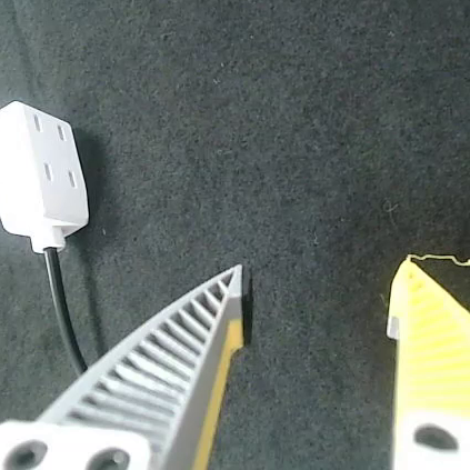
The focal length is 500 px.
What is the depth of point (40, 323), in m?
0.205
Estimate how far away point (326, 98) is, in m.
0.175
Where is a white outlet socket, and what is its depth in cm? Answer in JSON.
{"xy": [36, 172], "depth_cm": 18.9}
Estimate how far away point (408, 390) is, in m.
0.087
